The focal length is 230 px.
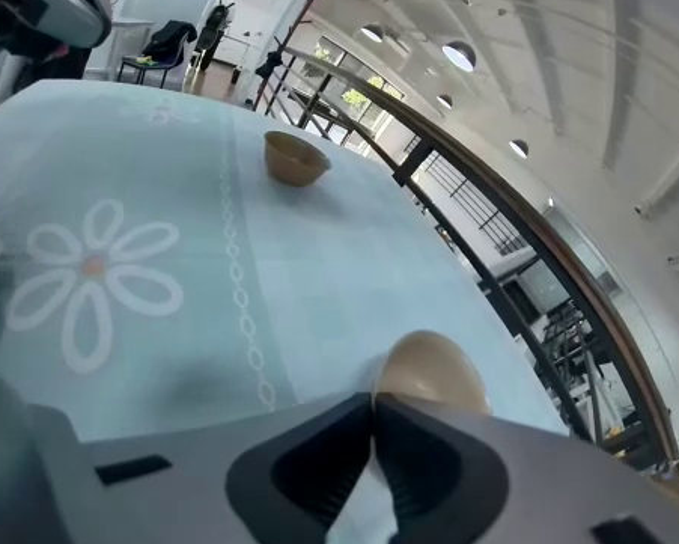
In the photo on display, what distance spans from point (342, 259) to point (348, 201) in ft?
0.583

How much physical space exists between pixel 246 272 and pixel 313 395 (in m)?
0.128

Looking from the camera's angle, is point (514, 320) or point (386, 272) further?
point (514, 320)

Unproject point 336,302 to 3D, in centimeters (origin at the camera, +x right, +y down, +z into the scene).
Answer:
(-0.4, 3.3, 24.6)

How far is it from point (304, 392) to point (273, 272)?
0.121 meters

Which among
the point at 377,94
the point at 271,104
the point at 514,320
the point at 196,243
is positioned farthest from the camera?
the point at 271,104

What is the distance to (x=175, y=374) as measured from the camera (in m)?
0.131

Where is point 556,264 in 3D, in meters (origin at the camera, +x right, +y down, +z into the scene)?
(0.560, -0.025, 0.434)

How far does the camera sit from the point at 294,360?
0.180m

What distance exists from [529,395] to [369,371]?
383 mm

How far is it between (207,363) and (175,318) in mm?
42

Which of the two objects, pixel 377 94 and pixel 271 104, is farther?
pixel 271 104

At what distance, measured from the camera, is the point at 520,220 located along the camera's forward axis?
20.15 inches

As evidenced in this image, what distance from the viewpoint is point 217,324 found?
16.9 cm

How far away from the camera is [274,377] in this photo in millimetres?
164

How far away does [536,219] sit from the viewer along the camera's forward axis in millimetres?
477

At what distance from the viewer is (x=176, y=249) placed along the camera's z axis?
190 mm

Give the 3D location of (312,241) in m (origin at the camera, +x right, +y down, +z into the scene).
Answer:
(-0.035, -0.039, 0.294)

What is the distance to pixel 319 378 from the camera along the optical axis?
180 mm

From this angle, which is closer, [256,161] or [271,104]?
[256,161]

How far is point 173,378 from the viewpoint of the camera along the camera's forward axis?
128 millimetres

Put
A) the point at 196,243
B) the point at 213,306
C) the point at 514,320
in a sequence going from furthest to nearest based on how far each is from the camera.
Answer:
the point at 514,320, the point at 196,243, the point at 213,306

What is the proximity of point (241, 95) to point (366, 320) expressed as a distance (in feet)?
13.467
